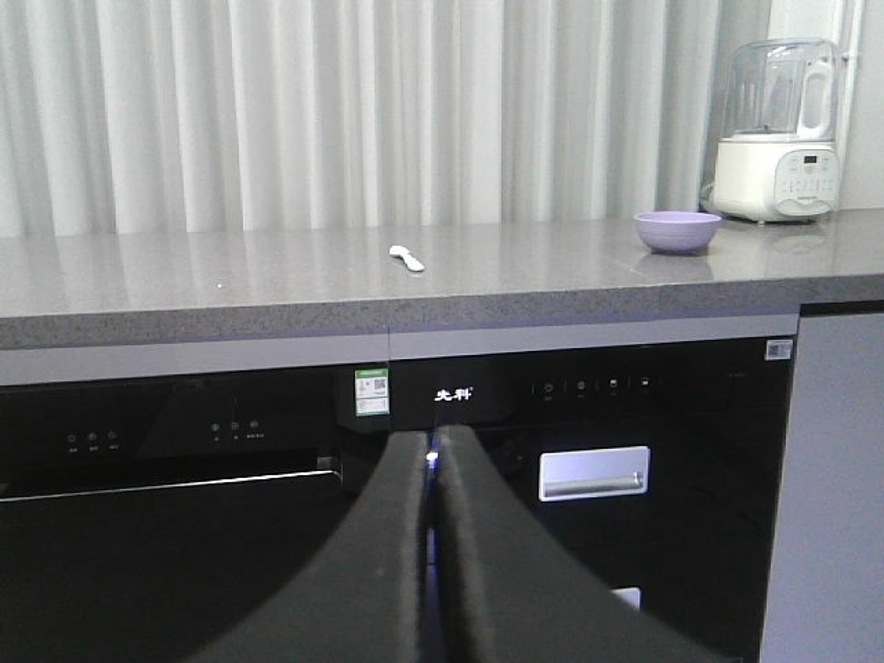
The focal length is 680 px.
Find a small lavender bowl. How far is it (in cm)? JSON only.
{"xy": [667, 231], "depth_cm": 108.4}
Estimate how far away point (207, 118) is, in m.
1.431
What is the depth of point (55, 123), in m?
1.381
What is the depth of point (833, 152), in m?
1.365
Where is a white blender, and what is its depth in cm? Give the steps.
Pixel: (778, 171)
Endpoints: (775, 40), (775, 220)
Span in pixels = 220 - 40 = 180 px
True span ≈ 36.0 cm
Depth = focal length × true span / span in pixels = 680 × 36.0 / 180 = 136.0 cm
